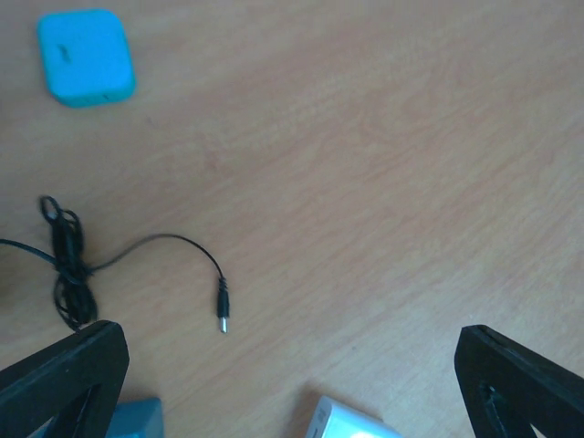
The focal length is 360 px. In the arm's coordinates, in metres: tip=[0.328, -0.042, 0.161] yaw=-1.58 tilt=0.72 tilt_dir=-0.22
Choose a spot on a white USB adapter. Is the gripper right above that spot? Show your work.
White USB adapter: pixel (335, 420)
Where the gripper would land: (250, 320)
Offset right in the image ≈ 0.051 m
Offset up in the image ≈ -0.057 m
Image right, in the arm's axes = (cos(yaw), sin(yaw)) = (cos(-1.58), sin(-1.58)) = (-0.009, -1.000)
Image up, in the arm's axes = (-sin(yaw), cos(yaw)) = (1.000, -0.009)
Move = offset right · image right + offset up · image up = 0.051 · (-0.009, -1.000) + (-0.057) · (1.000, -0.009) = (-0.057, -0.050) m
New position = tip + move = (0.328, -0.042) + (-0.057, -0.050) = (0.271, -0.092) m
Distance to move = √((-0.057)² + (-0.050)²) = 0.076 m
Lined up (within 0.02 m)? 0.076 ≥ 0.02, so no
